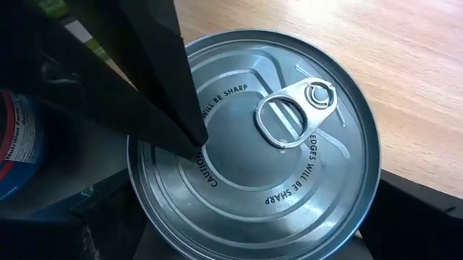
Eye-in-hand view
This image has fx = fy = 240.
The true width of the silver pull-tab tin at (311, 94) is 1.9 cm.
Lengthwise, the silver pull-tab tin at (311, 94) comes in at around 3.1 cm.
The actual distance between the silver pull-tab tin at (311, 94) and the silver-lidded tin at (268, 199) is close to 3.9 cm.
The depth of the silver pull-tab tin at (311, 94) is 8.3 cm.
